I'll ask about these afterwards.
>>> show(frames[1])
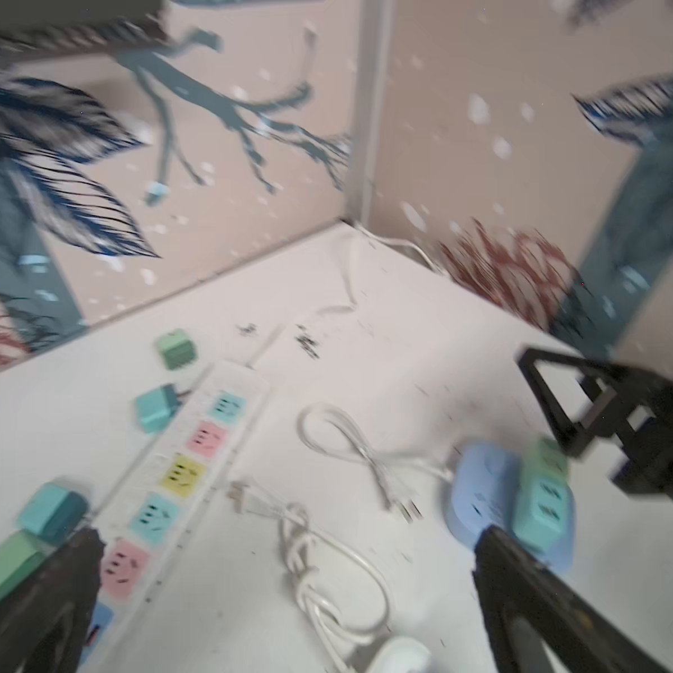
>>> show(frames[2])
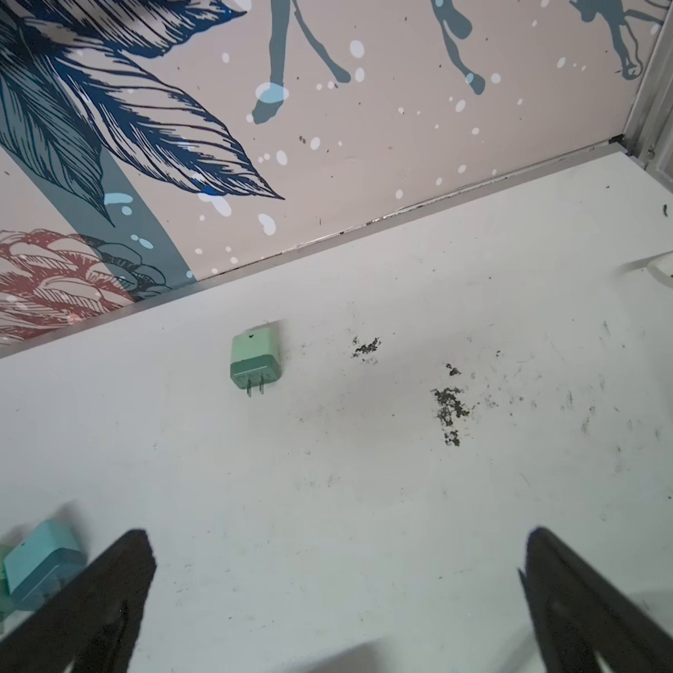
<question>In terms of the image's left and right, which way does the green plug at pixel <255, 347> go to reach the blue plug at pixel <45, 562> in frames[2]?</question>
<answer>Left.</answer>
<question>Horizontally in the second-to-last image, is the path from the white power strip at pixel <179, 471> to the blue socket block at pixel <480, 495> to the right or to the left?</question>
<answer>Right.</answer>
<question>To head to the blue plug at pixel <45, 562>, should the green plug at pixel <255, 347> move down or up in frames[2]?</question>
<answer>Down.</answer>
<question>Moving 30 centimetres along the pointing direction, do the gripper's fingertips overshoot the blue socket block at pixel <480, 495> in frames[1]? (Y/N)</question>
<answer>Y.</answer>
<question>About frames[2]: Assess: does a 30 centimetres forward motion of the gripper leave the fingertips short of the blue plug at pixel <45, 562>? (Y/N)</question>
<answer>N.</answer>
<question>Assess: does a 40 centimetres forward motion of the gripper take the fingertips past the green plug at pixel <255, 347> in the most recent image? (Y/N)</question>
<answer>Y.</answer>
